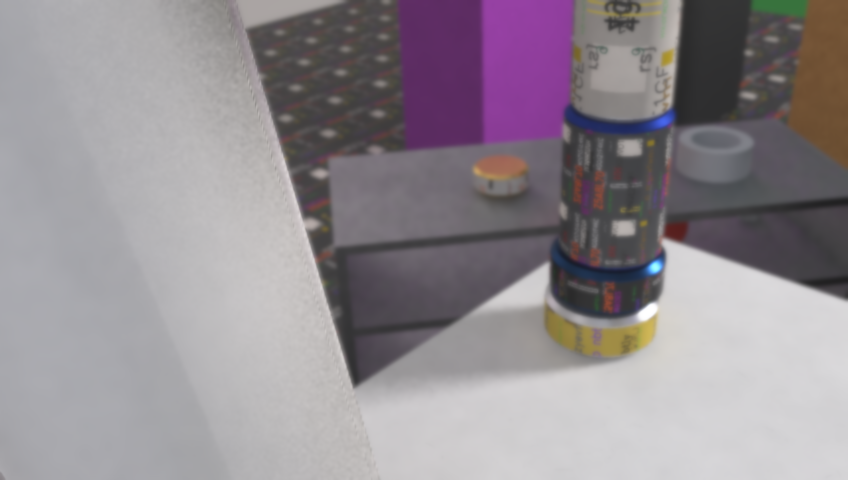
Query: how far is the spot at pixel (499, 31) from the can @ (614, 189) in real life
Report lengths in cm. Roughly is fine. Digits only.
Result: 225
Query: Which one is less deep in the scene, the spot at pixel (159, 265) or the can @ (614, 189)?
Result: spot at pixel (159, 265)
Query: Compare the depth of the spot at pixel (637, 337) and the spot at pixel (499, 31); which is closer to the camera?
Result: spot at pixel (637, 337)
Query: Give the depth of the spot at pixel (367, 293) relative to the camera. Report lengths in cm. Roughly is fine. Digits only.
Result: 135
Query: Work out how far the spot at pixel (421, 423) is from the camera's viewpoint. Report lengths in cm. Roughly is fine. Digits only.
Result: 58
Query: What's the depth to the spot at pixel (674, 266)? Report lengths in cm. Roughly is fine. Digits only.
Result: 75
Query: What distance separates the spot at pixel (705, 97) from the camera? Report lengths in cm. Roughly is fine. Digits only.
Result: 328
